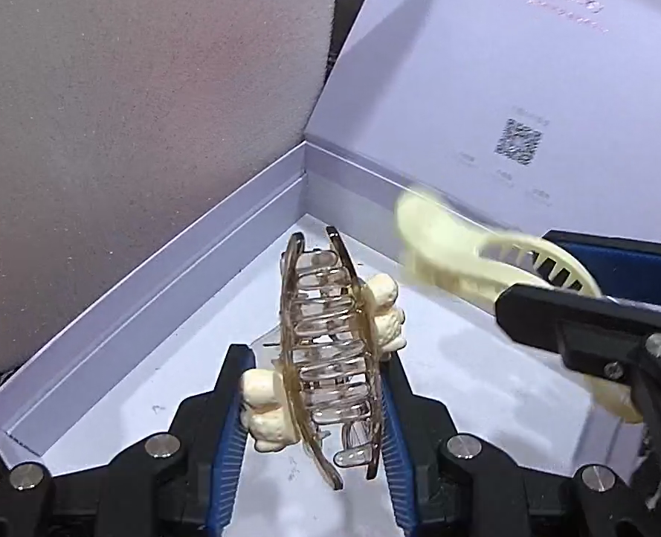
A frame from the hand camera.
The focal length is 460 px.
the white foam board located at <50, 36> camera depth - 12.7cm.
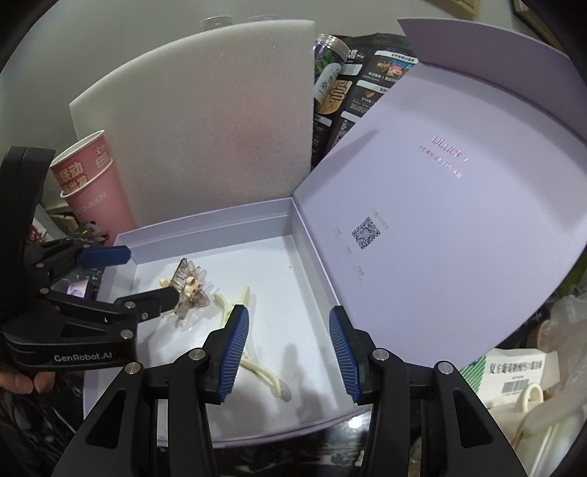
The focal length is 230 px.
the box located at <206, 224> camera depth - 24.8cm.
